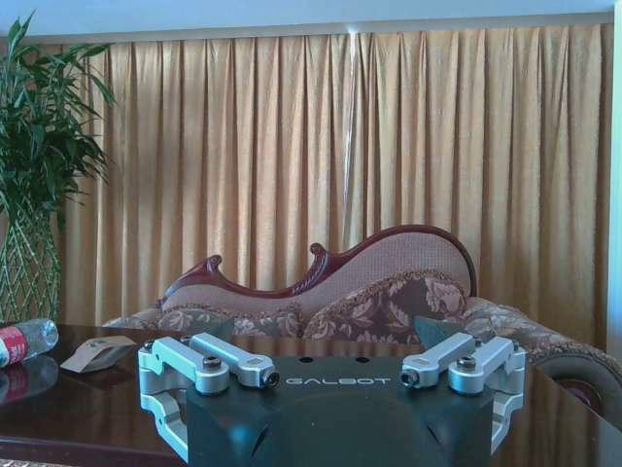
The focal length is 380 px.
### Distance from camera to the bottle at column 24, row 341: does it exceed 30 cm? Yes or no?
yes

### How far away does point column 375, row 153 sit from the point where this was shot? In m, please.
2.55 m

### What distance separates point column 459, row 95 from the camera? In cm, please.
249 cm

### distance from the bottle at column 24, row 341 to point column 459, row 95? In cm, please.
262 cm

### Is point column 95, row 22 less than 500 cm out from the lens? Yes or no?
yes

